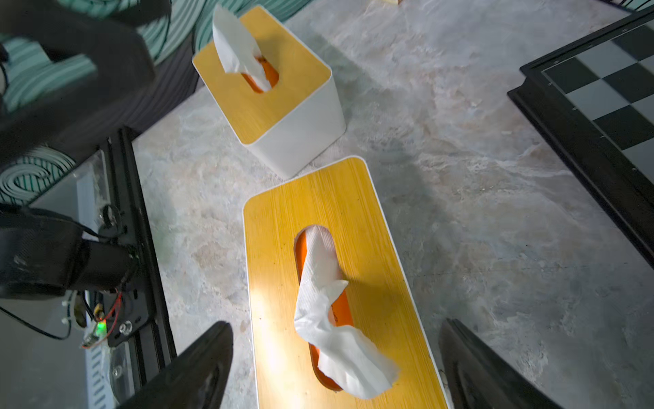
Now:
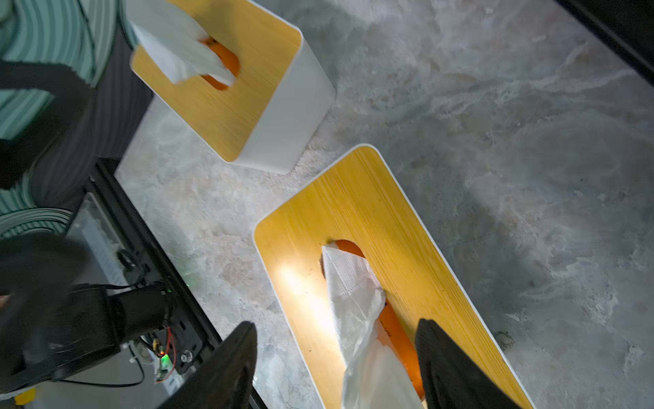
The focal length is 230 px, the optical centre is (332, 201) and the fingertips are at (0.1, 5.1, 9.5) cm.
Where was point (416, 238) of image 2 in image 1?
[380, 238]
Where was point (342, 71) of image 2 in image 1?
[355, 115]
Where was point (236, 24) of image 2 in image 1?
[285, 52]
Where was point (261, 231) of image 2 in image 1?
[251, 204]
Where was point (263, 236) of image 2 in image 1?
[252, 209]
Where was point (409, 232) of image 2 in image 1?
[375, 232]
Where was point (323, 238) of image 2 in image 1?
[303, 221]
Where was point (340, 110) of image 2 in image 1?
[345, 142]
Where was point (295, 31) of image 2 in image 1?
[327, 69]
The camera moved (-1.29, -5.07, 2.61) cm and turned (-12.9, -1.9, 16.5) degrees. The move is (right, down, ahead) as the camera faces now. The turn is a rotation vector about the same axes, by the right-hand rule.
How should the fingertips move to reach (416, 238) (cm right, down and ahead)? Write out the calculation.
Match in image 1: (380, 238)
Lens distortion: small
Without the rotation = (380, 238) rotated by (12.9, 1.9, -16.5) degrees = (389, 170)
Parallax in y = 170 - 238 = -68 px
Pixels from centre = 170 - 201 = -31 px
Depth = (focal length * move down - pixels from centre * move ahead) / parallax = (230 * (-5.07) - (-31) * 2.61) / (-68) = (-1166.1 - (-80.91)) / (-68) = -1085.19 / (-68) = 16.0 cm
Right of the camera ~ 5.9 cm
Down from the camera ~ 2.3 cm
From the fingertips = (right, down, depth) - fingertips = (5.9, 2.3, 16.0) - (0.1, 5.1, 9.5) = (5.8, -2.8, 6.5) cm
Between the fingers? no
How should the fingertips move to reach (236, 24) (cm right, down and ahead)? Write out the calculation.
Match in image 1: (285, 52)
Lens distortion: small, but non-square pixels can throw off triangulation
Depth ~ 22.6 cm
Right of the camera ~ -9.5 cm
Down from the camera ~ -16.3 cm
From the fingertips = (right, down, depth) - fingertips = (-9.5, -16.3, 22.6) - (0.1, 5.1, 9.5) = (-9.6, -21.4, 13.1) cm
Between the fingers? no
